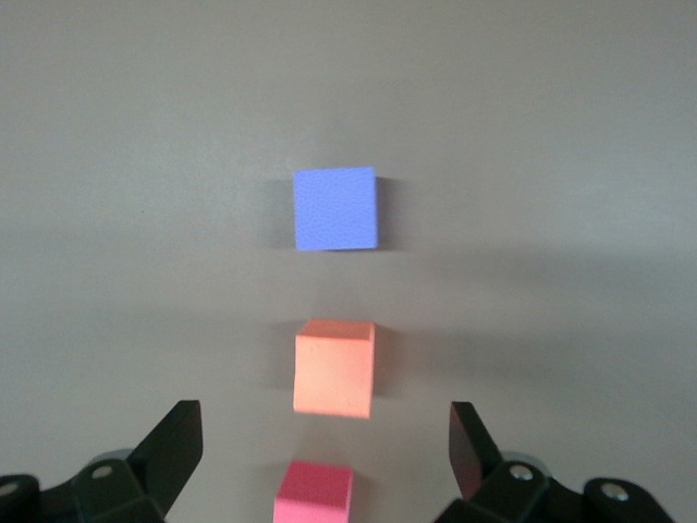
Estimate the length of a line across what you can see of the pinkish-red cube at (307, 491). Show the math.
True size ~ 6.4 cm
Edge pixels: (278, 491), (351, 491)
Size in the image = 351 - 278 = 73 px
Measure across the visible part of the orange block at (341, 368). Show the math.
True size ~ 6.2 cm
Edge pixels: (294, 366), (373, 370)
Size in the image = sqrt((373 - 294)**2 + (370 - 366)**2) = 79 px
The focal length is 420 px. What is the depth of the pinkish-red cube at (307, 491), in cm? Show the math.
Depth = focal length * true size / size in the image = 420 * 6.4 / 73 = 36.8 cm
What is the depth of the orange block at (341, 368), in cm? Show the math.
Depth = focal length * true size / size in the image = 420 * 6.2 / 79 = 33.0 cm
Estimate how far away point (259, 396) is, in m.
0.40
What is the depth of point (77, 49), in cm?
37.9
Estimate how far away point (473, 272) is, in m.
0.37
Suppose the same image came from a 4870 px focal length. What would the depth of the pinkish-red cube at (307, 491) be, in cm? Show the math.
Depth = focal length * true size / size in the image = 4870 * 6.4 / 73 = 427.0 cm
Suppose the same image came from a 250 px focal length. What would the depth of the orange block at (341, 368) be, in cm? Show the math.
Depth = focal length * true size / size in the image = 250 * 6.2 / 79 = 19.6 cm
